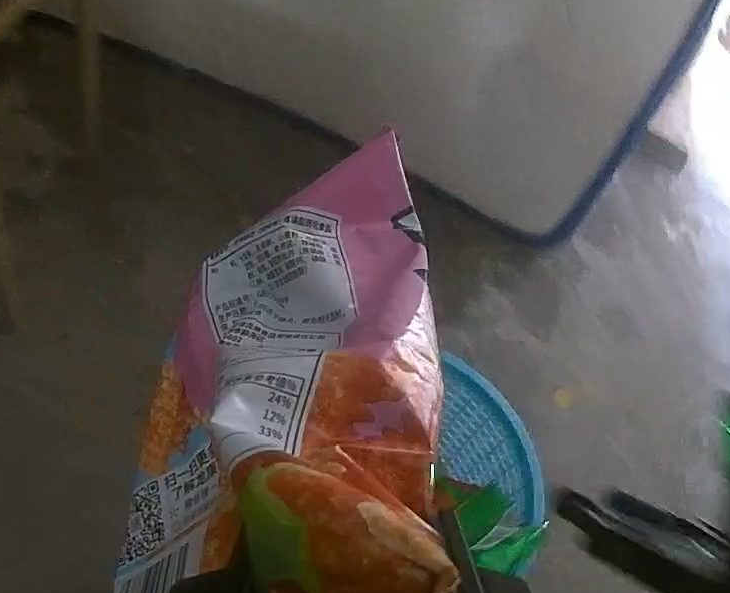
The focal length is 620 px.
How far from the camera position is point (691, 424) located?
33.42 inches

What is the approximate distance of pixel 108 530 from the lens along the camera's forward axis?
557 millimetres

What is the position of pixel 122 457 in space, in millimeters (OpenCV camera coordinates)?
(-262, 167, 611)

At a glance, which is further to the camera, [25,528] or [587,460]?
[587,460]

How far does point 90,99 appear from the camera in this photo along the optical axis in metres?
0.795

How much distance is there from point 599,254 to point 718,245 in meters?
0.406

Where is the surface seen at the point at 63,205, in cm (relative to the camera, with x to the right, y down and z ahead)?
(-43.3, -14.3, 81.5)

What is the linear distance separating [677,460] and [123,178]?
0.925 m

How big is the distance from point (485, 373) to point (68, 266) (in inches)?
22.49

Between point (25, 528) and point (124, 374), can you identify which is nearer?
point (25, 528)

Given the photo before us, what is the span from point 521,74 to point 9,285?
2.396ft

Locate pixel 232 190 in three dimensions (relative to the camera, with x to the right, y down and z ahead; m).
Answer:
(-0.198, -0.163, 0.910)

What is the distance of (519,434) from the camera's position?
49.0 cm

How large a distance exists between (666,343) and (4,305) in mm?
981

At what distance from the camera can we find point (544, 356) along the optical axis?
0.852 metres

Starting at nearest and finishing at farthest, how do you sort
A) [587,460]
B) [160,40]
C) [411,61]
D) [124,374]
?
[124,374], [587,460], [411,61], [160,40]

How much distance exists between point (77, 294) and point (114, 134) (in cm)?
33.9

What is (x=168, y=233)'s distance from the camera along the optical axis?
0.826 metres

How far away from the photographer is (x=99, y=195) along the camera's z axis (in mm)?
844

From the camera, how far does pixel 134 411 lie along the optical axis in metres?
0.648

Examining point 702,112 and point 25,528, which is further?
point 702,112

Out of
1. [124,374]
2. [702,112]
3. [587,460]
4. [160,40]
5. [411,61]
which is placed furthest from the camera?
[702,112]

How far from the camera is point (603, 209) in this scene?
1.141m
